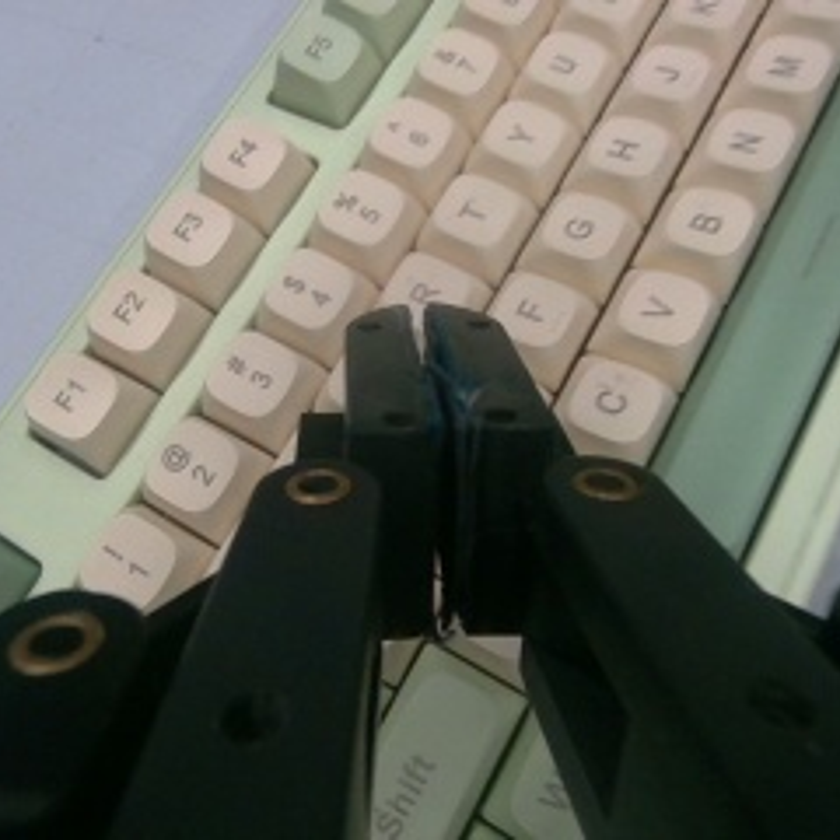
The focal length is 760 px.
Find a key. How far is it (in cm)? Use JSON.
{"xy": [85, 404], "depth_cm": 13.4}
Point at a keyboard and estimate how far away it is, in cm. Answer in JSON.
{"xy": [663, 176], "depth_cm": 14.0}
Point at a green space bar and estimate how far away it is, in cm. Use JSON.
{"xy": [750, 393], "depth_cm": 12.1}
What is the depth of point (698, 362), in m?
0.13
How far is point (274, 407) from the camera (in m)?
0.13
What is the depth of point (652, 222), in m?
0.14
